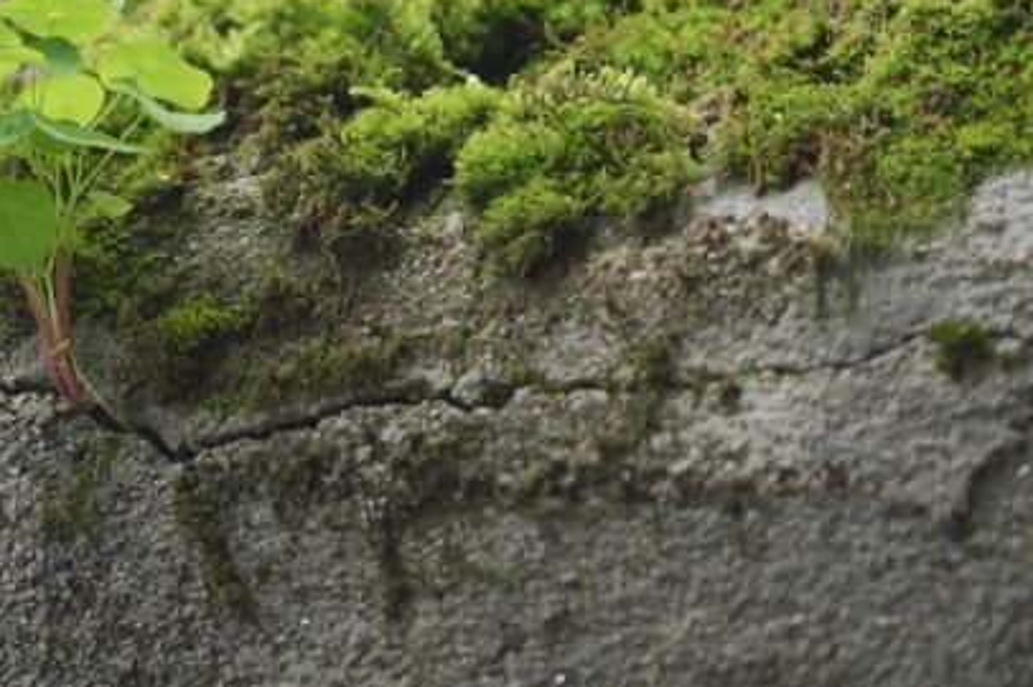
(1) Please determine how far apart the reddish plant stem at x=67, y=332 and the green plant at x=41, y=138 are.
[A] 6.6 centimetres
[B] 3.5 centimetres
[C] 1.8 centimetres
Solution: [B]
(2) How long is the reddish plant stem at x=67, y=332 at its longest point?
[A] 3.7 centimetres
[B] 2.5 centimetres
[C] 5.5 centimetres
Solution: [B]
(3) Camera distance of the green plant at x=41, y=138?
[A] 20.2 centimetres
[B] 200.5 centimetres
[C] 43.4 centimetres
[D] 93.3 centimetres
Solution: [C]
